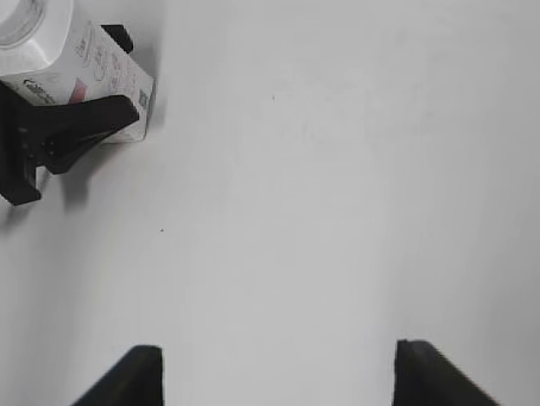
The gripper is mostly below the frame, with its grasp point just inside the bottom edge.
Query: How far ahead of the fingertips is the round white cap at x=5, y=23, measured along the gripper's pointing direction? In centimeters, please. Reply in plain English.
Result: Depth-wise, along the approach, the round white cap at x=5, y=23 lies in front of the fingers by 26.6cm.
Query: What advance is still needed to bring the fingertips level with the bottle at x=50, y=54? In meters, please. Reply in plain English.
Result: Ignoring sideways offset, the bottle at x=50, y=54 is ahead of the fingertips along the tool axis by 0.272m.
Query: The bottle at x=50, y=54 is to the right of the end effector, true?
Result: nope
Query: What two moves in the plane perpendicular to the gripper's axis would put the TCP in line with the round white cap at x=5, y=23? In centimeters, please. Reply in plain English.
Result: To center the round white cap at x=5, y=23 on the tool axis, the gripper moves 15.0cm left and 5.9cm up.
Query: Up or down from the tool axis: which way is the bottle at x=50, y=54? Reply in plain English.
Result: For pointing at the bottle at x=50, y=54, the required vertical shift in gripper coordinates is up.
